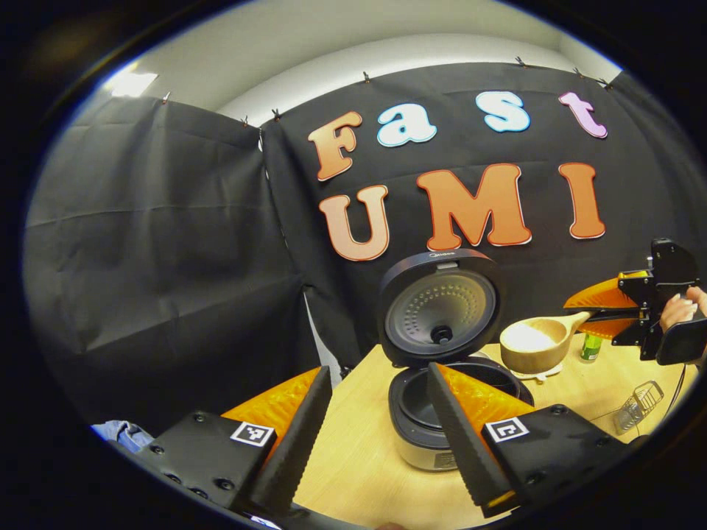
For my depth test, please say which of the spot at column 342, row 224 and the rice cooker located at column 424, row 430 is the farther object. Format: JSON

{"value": "spot at column 342, row 224"}

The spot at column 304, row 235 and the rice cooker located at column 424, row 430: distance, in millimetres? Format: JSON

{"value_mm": 1011}

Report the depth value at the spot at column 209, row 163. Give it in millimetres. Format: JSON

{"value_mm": 768}

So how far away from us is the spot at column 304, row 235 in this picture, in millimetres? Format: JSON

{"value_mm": 1100}

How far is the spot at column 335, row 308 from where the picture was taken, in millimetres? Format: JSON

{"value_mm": 1170}

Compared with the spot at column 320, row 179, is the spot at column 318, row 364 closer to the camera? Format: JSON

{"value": false}

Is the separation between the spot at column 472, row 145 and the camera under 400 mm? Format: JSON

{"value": false}

